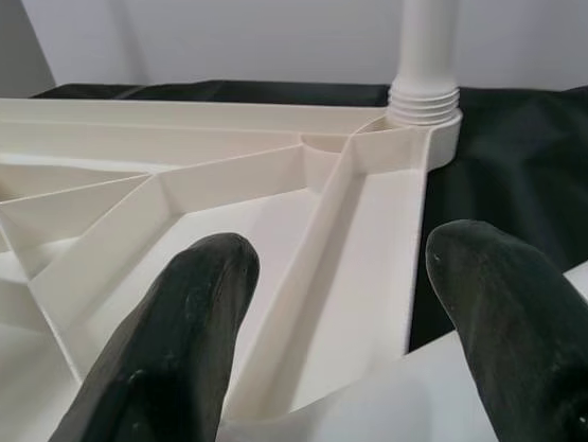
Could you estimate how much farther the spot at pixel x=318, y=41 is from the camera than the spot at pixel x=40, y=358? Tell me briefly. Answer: 0.344 metres, approximately.
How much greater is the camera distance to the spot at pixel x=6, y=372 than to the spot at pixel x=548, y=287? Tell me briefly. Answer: 0.119 metres more distance.
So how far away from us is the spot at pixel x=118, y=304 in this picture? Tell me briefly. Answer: Close to 0.215 metres.
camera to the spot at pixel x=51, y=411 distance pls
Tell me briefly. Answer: 0.164 metres from the camera.
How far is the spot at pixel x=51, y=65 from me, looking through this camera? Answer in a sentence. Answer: That's 0.733 metres.
